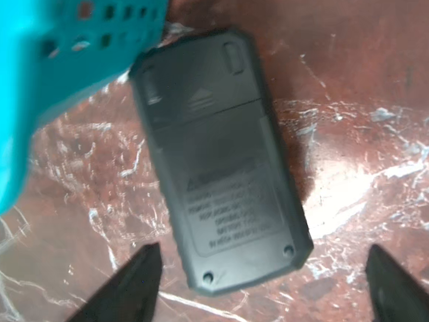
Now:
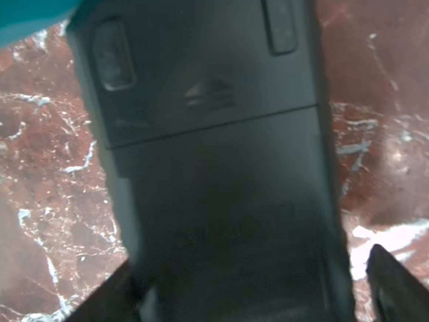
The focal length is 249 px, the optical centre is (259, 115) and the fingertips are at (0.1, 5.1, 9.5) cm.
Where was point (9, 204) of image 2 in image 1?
[83, 206]
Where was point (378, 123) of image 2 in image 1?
[318, 110]
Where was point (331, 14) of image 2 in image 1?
[275, 46]
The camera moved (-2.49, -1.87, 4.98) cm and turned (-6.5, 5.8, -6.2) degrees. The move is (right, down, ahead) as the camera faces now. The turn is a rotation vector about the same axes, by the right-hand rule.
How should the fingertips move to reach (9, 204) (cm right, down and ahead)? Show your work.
Match in image 1: (83, 206)
Lens distortion: small
With the camera's turn undone = (83, 206) rotated by (6.5, -5.8, 6.2) degrees = (41, 160)
Disparity in y = 160 - 204 = -44 px
Pixels from centre = 160 - 115 = 45 px
Depth = (focal length * move down - pixels from centre * move ahead) / disparity = (249 * (-1.87) - 45 * 4.98) / (-44) = (-465.63 - 224.1) / (-44) = -689.73 / (-44) = 15.7 cm
Right of the camera ≈ -15.8 cm
Down from the camera ≈ 5.3 cm
From the fingertips = (right, down, depth) - fingertips = (-15.8, 5.3, 15.7) - (0.1, 5.1, 9.5) = (-15.9, 0.2, 6.2) cm
Between the fingers? no
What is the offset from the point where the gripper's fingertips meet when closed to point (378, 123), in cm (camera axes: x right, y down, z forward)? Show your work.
Match in image 1: (318, 110)
Lens distortion: small
With the camera's turn undone = (318, 110) rotated by (6.5, -5.8, 6.2) degrees = (294, 87)
Disparity in x = 294 - 378 = -84 px
Pixels from centre = 294 - 259 = 35 px
Depth = (focal length * move right - pixels from centre * move ahead) / disparity = (249 * (-2.49) - 35 * 4.98) / (-84) = (-620.01 - 174.3) / (-84) = -794.31 / (-84) = 9.5 cm
Right of the camera = (x - centre x) * depth / focal length = (378 - 259) * 9.5 / 249 = 4.5 cm
Down from the camera = (y - centre y) * depth / focal length = (123 - 115) * 9.5 / 249 = 0.3 cm
From the fingertips = (right, down, depth) - fingertips = (4.5, 0.3, 9.5) - (0.1, 5.1, 9.5) = (4.4, -4.8, 0.0) cm
Between the fingers? no
